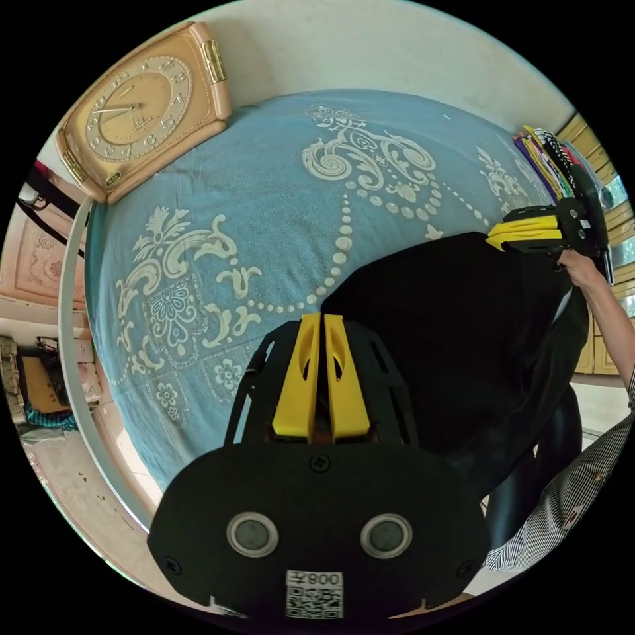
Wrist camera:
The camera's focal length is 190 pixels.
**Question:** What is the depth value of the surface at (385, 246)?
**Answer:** 8.8 inches

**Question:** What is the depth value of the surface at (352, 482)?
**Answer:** 1.6 inches

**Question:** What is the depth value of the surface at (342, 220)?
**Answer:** 8.9 inches

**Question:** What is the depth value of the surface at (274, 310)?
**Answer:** 8.5 inches

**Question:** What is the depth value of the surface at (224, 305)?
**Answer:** 8.5 inches

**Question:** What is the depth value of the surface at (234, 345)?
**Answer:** 8.4 inches

